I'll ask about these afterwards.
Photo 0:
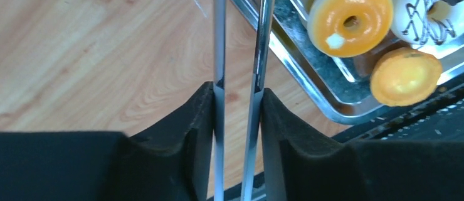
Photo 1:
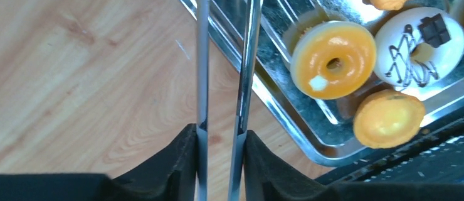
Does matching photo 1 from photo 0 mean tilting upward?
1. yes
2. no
1.
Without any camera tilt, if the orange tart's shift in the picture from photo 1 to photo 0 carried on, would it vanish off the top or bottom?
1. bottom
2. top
2.
